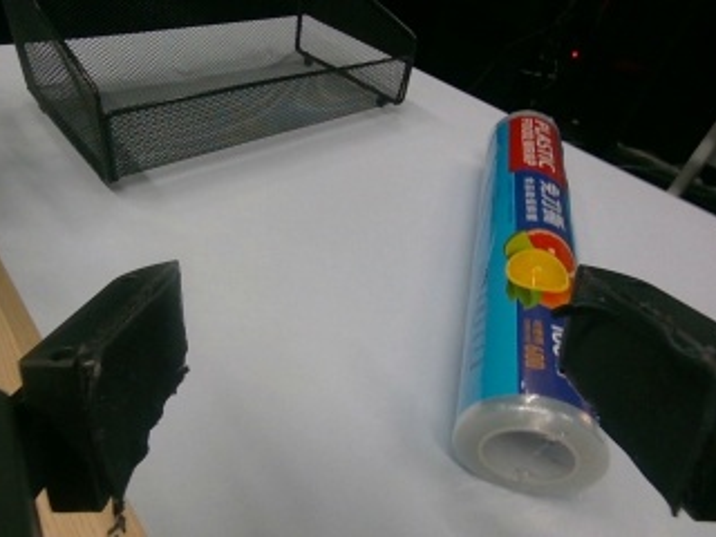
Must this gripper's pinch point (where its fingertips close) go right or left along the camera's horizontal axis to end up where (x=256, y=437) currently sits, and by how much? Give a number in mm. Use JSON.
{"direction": "left", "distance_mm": 47}

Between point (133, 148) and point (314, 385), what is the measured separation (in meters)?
0.210

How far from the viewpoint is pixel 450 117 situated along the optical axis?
0.522 meters

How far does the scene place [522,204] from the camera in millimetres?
302

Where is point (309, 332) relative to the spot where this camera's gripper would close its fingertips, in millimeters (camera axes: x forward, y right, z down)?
(157, -28, 29)

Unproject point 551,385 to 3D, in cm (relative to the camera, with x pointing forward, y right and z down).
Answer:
(19.7, 7.6, 4.6)

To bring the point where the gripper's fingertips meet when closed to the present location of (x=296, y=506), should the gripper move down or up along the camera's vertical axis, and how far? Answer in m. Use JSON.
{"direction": "down", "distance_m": 0.092}

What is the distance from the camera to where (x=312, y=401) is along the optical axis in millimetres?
238

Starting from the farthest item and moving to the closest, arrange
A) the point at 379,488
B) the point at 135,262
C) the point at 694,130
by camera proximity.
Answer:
1. the point at 694,130
2. the point at 135,262
3. the point at 379,488

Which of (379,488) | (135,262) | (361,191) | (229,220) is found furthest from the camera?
(361,191)

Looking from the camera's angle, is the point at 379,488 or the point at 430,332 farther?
the point at 430,332

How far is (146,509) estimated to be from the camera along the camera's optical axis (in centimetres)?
18.7

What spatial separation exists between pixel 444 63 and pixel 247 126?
1.682m

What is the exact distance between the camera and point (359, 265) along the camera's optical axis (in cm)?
32.0

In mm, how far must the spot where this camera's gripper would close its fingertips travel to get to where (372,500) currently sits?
133

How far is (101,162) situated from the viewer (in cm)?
31.8

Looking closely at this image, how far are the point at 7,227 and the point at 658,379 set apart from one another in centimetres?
33.8

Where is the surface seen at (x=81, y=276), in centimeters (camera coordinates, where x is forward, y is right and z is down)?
(26.7, -15.8, 0.5)

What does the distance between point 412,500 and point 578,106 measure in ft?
6.992

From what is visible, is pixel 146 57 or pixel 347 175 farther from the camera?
pixel 146 57

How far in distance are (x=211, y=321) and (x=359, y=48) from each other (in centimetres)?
37.2

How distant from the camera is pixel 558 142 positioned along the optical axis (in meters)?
0.389

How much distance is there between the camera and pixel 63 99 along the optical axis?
13.12 inches

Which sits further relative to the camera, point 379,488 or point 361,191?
point 361,191

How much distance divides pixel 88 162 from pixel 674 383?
0.377 m

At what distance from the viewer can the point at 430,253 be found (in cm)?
34.3

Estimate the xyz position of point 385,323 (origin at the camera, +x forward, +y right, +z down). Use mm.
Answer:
(286, 16, 32)
